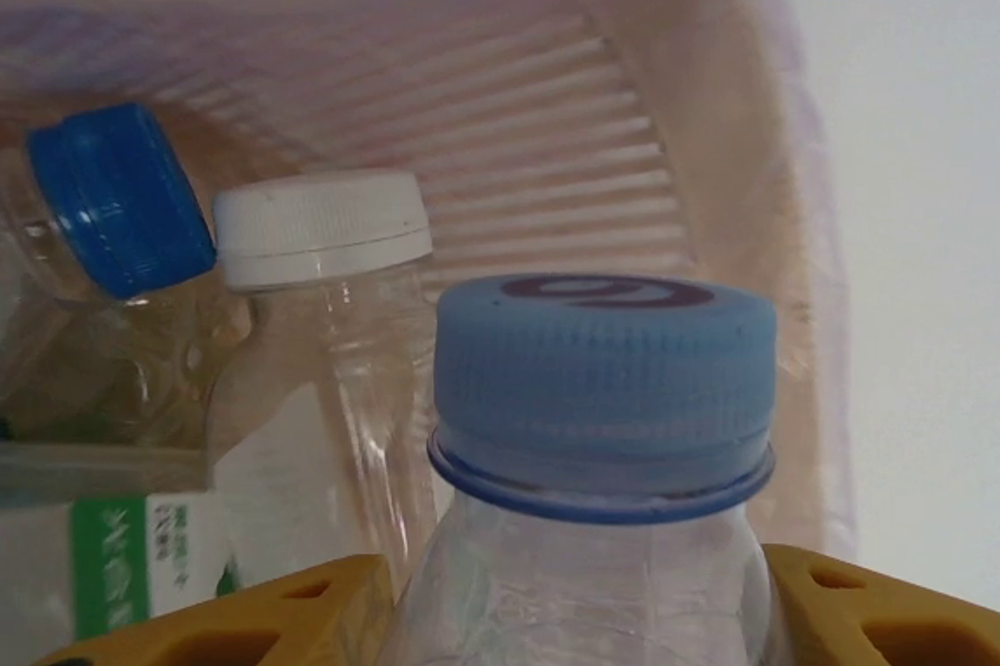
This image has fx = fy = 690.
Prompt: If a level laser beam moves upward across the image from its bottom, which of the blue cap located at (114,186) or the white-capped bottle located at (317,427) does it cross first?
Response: The white-capped bottle

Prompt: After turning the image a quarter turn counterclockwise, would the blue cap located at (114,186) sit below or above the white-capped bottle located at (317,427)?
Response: Below

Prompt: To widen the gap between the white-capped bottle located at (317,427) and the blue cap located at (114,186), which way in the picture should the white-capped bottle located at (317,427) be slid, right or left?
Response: Right

